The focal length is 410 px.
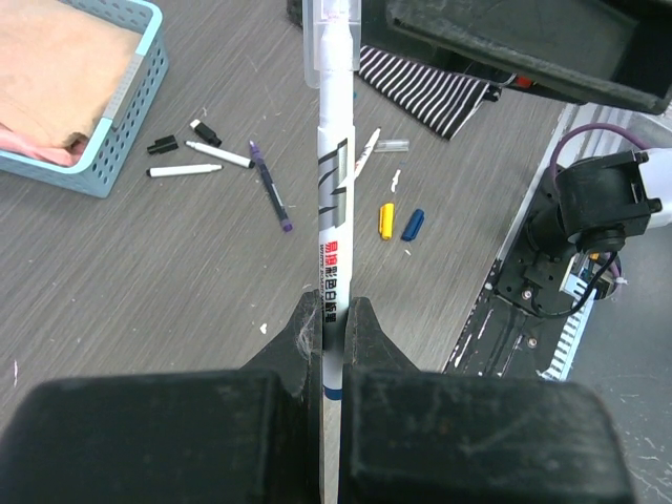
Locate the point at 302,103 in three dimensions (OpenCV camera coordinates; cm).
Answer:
(-4.2, -18.9, 51.7)

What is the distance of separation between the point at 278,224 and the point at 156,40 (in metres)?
0.24

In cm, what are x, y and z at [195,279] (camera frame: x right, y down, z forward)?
(-15.1, 2.8, 44.0)

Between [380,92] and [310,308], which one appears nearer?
[310,308]

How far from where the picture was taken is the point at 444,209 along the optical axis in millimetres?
501

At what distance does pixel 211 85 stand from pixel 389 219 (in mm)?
277

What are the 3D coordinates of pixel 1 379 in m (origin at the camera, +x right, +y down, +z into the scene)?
(-0.322, 0.121, 0.391)

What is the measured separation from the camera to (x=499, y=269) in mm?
489

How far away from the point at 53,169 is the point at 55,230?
9.4 centimetres

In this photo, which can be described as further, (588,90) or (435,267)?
(435,267)

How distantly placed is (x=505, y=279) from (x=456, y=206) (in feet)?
0.34

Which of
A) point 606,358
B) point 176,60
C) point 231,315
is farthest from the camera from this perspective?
point 176,60

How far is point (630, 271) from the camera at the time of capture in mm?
511

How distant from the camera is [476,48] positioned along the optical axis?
0.09 meters

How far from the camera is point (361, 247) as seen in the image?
474 mm

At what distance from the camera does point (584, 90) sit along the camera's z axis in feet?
0.36

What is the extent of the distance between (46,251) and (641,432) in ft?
2.22

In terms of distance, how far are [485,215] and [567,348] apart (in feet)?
0.59

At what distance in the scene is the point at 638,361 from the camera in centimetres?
47.8

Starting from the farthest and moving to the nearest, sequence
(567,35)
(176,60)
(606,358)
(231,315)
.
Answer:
(176,60) → (606,358) → (231,315) → (567,35)

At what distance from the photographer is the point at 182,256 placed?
1.461 feet

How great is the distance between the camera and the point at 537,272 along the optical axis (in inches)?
19.02

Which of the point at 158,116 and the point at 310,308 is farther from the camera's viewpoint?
the point at 158,116
